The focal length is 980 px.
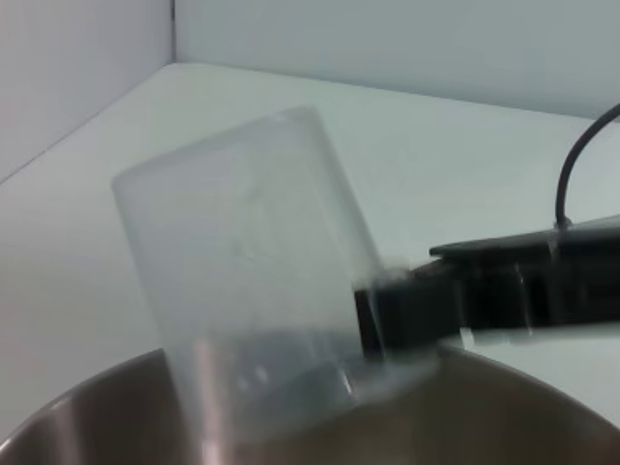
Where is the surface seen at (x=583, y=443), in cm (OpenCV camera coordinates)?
(9.0, 7.0, 32.9)

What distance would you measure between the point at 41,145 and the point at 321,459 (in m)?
0.409

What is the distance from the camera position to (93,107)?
75.9 cm

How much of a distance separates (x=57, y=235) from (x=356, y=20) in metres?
0.350

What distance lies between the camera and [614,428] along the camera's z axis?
32.5cm

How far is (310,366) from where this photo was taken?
36.7 centimetres

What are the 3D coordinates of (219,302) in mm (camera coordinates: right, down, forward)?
(-50, 39, 543)

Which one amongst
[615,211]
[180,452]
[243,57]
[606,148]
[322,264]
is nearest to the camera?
[180,452]

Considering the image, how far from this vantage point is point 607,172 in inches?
28.21

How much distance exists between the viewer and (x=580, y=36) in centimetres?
78.7

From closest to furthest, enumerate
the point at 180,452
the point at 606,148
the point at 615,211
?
1. the point at 180,452
2. the point at 615,211
3. the point at 606,148

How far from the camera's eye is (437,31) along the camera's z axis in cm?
81.6

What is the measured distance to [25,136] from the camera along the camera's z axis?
0.673 m

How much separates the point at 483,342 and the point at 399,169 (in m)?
0.217

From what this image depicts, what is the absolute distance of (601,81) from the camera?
0.799 metres

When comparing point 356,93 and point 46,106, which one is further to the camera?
point 356,93

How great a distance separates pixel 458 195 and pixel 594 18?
212 millimetres

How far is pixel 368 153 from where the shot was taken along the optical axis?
2.392 ft

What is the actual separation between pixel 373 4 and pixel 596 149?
8.60 inches

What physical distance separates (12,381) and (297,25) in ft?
1.531

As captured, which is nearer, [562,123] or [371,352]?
[371,352]

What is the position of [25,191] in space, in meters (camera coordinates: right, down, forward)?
(-0.187, -0.027, 0.648)

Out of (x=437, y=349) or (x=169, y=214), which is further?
(x=169, y=214)
